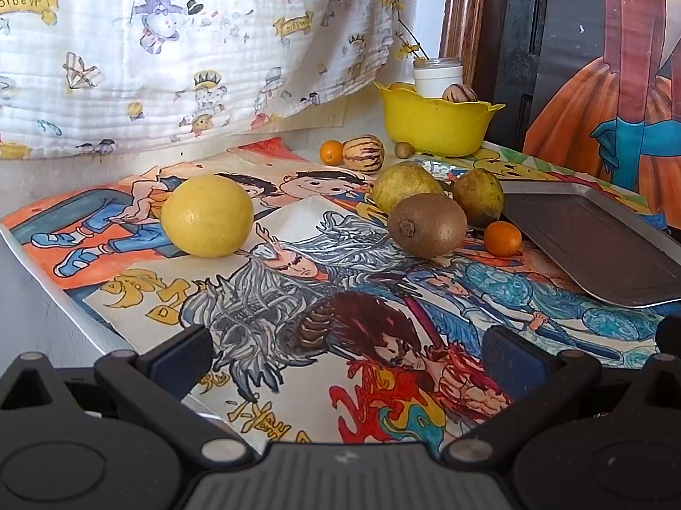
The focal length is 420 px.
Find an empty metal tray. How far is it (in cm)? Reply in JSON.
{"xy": [605, 250], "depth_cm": 37.4}
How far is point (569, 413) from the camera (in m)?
0.072
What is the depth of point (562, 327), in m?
0.248
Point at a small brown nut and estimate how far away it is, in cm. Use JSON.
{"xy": [404, 149], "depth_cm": 63.1}
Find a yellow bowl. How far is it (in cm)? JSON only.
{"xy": [435, 125], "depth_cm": 62.1}
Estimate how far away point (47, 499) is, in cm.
3.8
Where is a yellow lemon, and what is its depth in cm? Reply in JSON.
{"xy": [206, 216], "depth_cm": 25.7}
